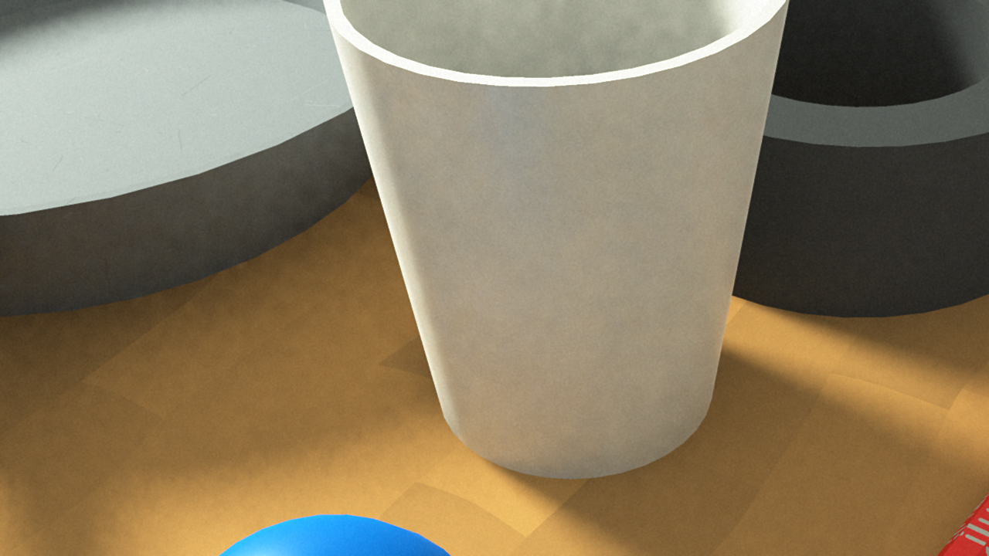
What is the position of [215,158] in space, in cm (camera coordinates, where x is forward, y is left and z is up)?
(44.6, 8.2, 3.5)

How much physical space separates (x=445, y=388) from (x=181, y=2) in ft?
0.840

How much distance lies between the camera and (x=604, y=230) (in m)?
0.283

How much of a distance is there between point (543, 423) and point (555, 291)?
39mm

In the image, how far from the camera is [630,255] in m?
0.289

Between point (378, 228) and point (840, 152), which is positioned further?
point (378, 228)

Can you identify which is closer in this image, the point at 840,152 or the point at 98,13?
the point at 840,152

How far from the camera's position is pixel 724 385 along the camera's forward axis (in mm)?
353

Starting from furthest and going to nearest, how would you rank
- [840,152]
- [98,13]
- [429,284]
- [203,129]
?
1. [98,13]
2. [203,129]
3. [840,152]
4. [429,284]

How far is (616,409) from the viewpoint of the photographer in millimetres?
317

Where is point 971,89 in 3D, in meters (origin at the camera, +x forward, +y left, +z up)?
(0.361, -0.113, 0.045)

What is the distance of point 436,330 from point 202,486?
6.5 centimetres

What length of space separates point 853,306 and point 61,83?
0.267 m

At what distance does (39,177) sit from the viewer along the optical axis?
0.444 meters

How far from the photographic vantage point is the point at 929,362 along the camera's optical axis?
1.165 feet

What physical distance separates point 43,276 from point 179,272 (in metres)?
0.035

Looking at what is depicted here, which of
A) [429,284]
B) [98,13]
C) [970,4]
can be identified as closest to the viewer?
[429,284]

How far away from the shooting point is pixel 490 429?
1.078 feet

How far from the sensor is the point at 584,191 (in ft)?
0.906

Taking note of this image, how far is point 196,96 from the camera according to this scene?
478mm

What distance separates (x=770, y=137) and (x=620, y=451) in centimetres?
8.2

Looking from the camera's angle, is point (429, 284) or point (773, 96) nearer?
point (429, 284)

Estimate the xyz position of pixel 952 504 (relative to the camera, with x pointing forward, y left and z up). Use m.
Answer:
(0.317, -0.095, -0.047)
